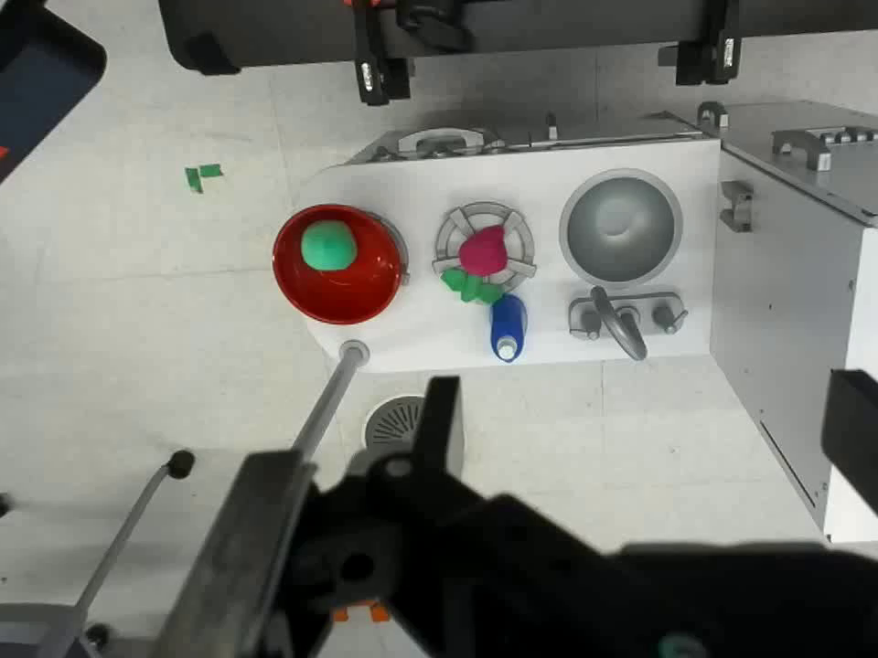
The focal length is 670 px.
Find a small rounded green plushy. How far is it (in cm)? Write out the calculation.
Position in the image: (329, 243)
Endpoints: (301, 245), (356, 245)
Size in the image = 356 - 301 = 55 px
Physical size ≈ 6.6 cm
Depth = focal length × physical size / size in the image = 670 × 6.6 / 55 = 80.4 cm
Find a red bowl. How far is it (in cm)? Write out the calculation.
Position in the image: (341, 298)
Endpoints: (272, 259), (402, 270)
Size in the image = √((402 - 272)² + (270 - 259)²) = 130 px
Physical size ≈ 16.2 cm
Depth = focal length × physical size / size in the image = 670 × 16.2 / 130 = 83.5 cm
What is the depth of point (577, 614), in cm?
7.4
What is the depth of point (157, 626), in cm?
176.5
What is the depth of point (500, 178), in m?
0.852
